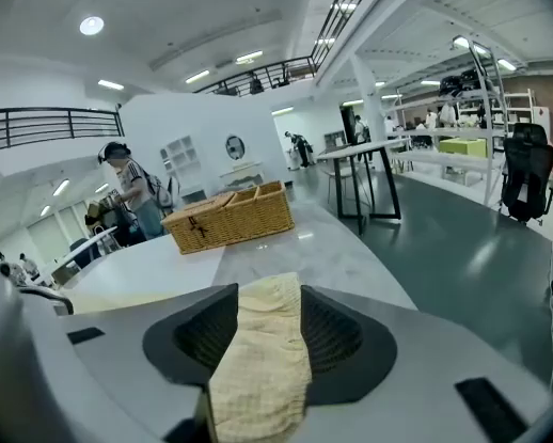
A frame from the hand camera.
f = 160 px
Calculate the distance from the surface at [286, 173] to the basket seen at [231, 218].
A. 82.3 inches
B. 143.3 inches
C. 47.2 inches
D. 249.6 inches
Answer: B
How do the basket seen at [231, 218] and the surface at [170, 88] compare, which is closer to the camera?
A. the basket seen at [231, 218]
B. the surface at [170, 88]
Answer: A
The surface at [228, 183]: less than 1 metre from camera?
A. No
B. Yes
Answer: A
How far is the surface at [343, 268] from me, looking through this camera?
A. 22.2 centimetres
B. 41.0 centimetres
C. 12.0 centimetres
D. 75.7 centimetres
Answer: A
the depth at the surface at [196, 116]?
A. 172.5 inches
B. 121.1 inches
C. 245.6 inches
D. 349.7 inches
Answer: B
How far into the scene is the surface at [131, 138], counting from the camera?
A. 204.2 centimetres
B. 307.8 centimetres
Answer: B
